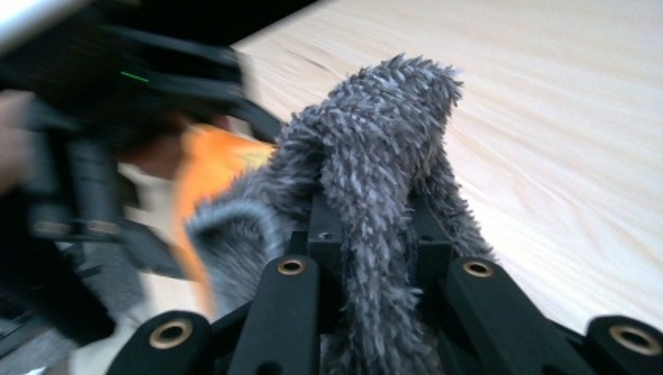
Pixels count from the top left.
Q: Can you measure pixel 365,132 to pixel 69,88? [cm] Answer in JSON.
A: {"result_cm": 15.7}
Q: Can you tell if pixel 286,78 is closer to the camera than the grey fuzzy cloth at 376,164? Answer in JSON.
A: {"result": false}
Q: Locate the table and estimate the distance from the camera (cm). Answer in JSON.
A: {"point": [549, 117], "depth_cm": 26.7}
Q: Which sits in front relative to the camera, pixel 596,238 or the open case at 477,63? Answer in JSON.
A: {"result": null}
